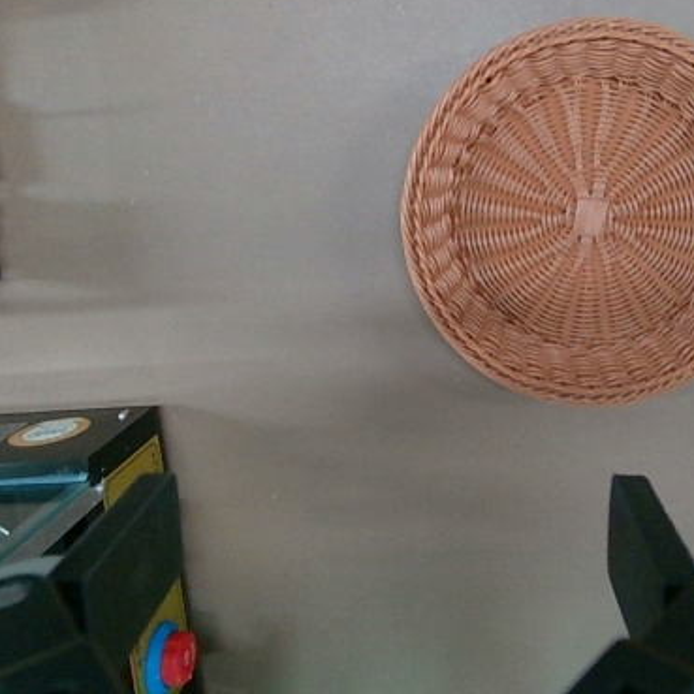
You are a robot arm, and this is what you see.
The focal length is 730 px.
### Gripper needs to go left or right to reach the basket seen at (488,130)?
Right

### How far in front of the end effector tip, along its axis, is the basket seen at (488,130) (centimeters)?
Roughly 44.0 cm

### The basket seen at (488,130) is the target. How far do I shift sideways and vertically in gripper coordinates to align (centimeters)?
Right: 4.1 cm, up: 7.8 cm

